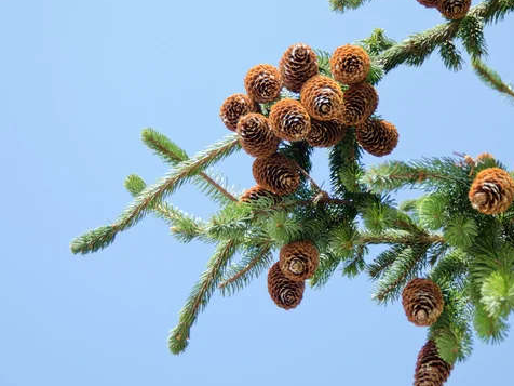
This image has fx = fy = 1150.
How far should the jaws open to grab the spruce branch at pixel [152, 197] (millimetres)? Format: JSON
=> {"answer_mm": 24}
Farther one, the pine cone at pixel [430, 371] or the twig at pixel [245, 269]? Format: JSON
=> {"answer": "twig"}
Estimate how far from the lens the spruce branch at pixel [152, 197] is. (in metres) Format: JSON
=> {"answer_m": 1.499}
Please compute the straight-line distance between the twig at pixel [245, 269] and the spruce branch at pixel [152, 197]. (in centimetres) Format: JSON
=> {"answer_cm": 18.9}
